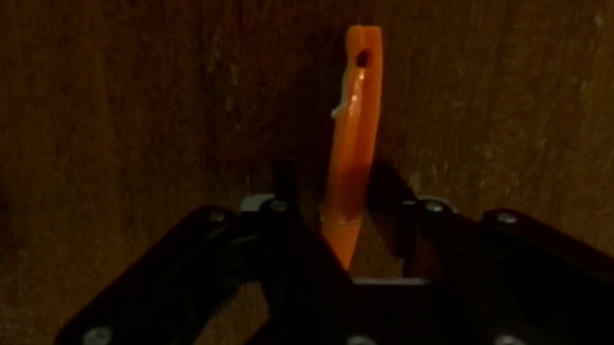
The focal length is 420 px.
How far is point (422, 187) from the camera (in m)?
0.176
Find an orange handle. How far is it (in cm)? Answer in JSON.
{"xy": [357, 131], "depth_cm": 15.7}
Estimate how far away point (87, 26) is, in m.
0.156
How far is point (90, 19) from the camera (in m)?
0.156
